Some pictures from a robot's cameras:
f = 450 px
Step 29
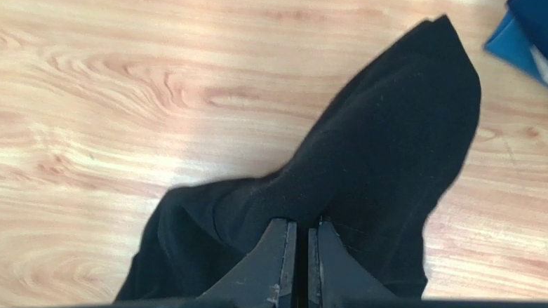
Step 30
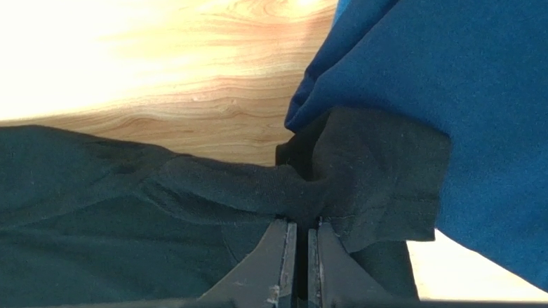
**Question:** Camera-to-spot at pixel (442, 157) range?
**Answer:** Maybe 20.4 centimeters.

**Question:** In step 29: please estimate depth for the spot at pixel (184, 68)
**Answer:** 42.4 centimeters from the camera.

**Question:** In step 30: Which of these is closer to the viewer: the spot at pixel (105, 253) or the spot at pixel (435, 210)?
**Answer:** The spot at pixel (435, 210) is closest.

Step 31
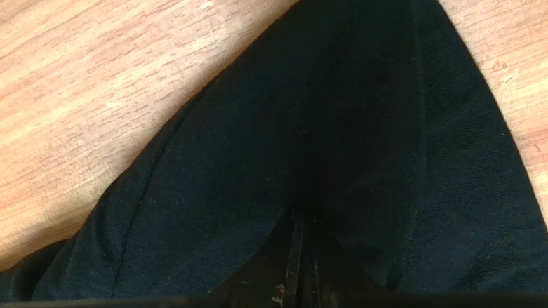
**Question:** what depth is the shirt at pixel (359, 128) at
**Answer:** 12.3 centimeters from the camera.

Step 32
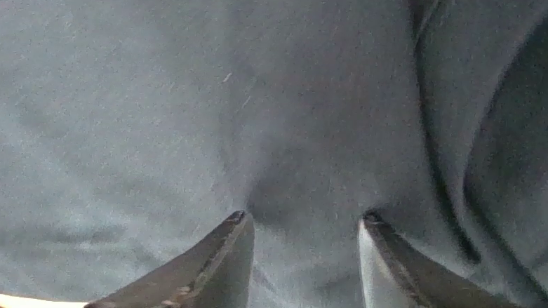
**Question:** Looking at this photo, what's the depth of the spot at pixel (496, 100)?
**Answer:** Approximately 11.0 centimeters.

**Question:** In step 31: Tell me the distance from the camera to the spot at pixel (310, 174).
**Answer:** That's 13.3 centimeters.

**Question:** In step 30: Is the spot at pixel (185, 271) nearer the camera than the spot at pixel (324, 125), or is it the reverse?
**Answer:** Pretty sure it's the spot at pixel (324, 125).

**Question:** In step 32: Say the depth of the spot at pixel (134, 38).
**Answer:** 14.1 centimeters or so.

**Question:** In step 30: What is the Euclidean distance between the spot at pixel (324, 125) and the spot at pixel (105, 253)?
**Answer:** It comes to 19.0 centimeters.

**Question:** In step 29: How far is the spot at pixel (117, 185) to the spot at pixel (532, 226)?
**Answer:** Estimated: 37.6 centimeters.

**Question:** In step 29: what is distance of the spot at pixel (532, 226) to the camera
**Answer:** The depth is 37.1 centimeters.

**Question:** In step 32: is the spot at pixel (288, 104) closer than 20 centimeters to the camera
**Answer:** yes

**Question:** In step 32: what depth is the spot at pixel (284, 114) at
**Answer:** Around 13.3 centimeters.

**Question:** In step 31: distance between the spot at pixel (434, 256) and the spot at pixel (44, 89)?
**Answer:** It comes to 13.1 centimeters.

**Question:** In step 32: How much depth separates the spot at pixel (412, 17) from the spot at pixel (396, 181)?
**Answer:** Approximately 2.4 centimeters.

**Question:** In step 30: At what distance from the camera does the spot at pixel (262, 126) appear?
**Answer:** The camera is 29.0 centimeters from the spot at pixel (262, 126).

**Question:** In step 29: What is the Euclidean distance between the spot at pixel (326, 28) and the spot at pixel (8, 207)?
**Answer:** approx 34.8 centimeters

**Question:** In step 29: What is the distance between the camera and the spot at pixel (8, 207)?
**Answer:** It's 45.4 centimeters away.

